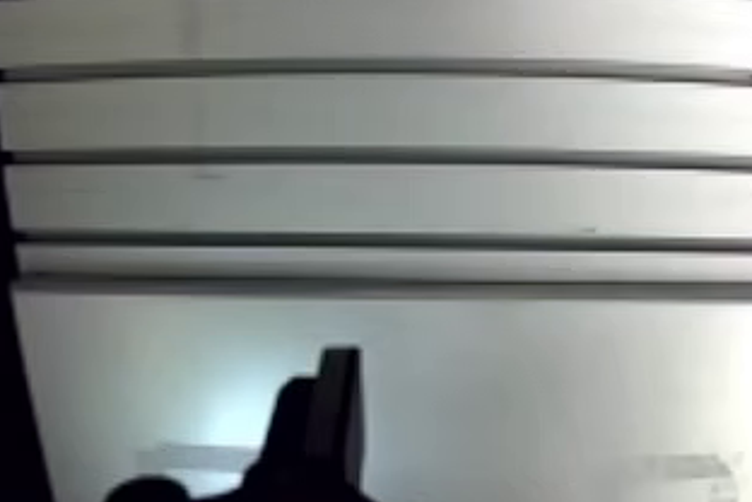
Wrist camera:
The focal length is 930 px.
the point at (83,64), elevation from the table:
0.000 m
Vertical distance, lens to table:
0.493 m
